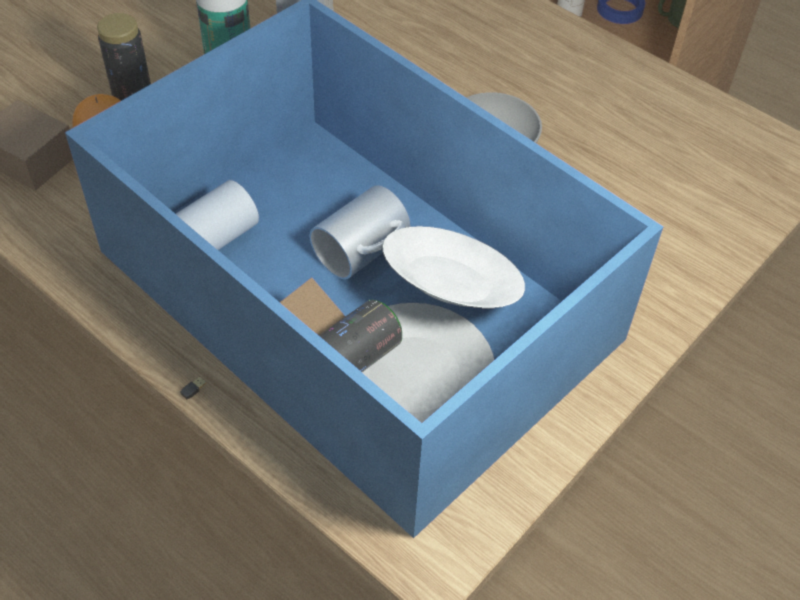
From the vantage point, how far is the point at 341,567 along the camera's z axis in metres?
1.991

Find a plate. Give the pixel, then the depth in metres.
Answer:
[453, 267], 1.364 metres

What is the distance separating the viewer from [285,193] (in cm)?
151.6

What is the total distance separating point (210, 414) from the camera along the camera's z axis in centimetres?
128.6

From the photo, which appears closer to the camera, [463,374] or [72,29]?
[463,374]

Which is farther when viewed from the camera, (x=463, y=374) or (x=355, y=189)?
(x=355, y=189)

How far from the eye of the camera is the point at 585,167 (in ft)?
5.154

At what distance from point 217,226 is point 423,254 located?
0.911 ft

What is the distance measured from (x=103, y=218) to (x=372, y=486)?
19.65 inches

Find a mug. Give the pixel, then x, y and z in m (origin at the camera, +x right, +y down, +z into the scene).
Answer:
(358, 231), at (-0.054, -0.090, 1.373)

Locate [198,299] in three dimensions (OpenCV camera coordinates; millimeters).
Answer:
(-243, -1, 1262)

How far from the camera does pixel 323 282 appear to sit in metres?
1.416

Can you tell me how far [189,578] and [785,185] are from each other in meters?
1.260

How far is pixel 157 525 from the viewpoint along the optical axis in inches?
80.09

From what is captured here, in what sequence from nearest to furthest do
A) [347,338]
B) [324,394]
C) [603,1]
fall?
1. [324,394]
2. [347,338]
3. [603,1]

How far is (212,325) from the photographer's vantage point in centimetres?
127.9

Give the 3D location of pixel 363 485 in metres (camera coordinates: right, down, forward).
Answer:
(-0.042, 0.215, 1.212)

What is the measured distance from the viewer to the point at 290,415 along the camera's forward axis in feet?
4.128

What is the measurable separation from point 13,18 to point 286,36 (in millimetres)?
587
